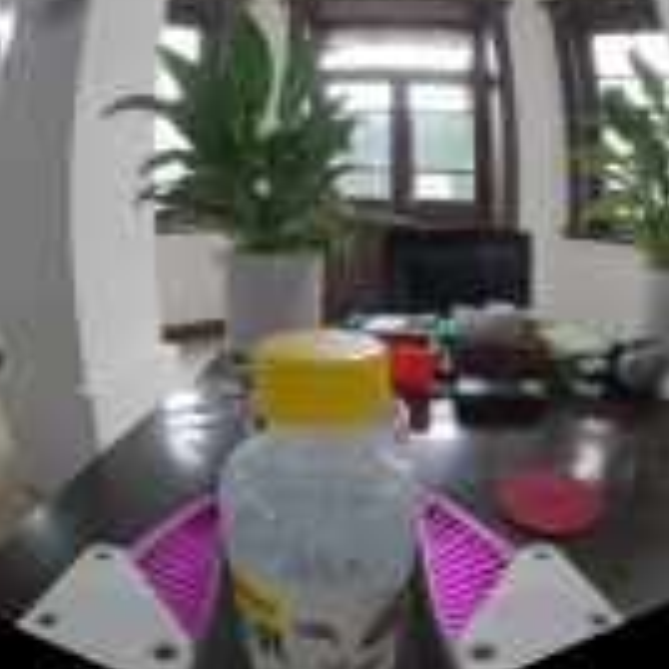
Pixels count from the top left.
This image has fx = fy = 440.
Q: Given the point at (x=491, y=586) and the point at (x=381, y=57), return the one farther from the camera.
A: Of the point at (x=491, y=586) and the point at (x=381, y=57), the one farther from the camera is the point at (x=381, y=57).
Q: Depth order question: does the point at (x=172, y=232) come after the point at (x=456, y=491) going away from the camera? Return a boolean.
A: True
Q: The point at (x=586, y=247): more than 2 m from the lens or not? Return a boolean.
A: True
